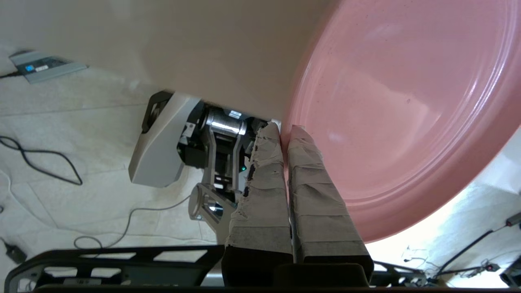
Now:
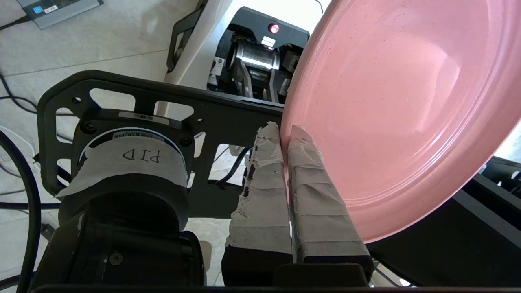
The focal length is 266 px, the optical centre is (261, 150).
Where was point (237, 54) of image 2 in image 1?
[208, 120]
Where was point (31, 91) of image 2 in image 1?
[15, 130]
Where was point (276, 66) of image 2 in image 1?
[243, 131]
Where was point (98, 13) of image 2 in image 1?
[86, 72]
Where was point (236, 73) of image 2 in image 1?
[204, 137]
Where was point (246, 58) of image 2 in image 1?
[215, 123]
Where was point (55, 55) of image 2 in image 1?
[41, 102]
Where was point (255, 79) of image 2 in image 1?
[221, 144]
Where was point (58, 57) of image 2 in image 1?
[44, 104]
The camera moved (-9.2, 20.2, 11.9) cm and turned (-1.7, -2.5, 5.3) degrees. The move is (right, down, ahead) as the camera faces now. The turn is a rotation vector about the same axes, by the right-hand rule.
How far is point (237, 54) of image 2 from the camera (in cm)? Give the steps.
In image 1: (208, 120)
Lens distortion: small
Without the rotation = (208, 120) rotated by (1.7, 2.5, -5.3) degrees = (217, 117)
Parallax in y = 117 - 54 = 63 px
Pixels from centre = 117 - 150 = -33 px
Depth = (focal length × move down - pixels from centre × move ahead) / parallax = (266 × 20.2 - (-33) × 11.9) / 63 = (5373.2 - (-392.7)) / 63 = 5765.9 / 63 = 91.5 cm
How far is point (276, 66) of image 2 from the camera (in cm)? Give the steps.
In image 1: (243, 131)
Lens distortion: small
Without the rotation = (243, 131) rotated by (1.7, 2.5, -5.3) degrees = (253, 124)
Parallax in y = 124 - 66 = 58 px
Pixels from centre = 124 - 150 = -26 px
Depth = (focal length × move down - pixels from centre × move ahead) / parallax = (266 × 20.2 - (-26) × 11.9) / 58 = (5373.2 - (-309.4)) / 58 = 5682.6 / 58 = 98.0 cm
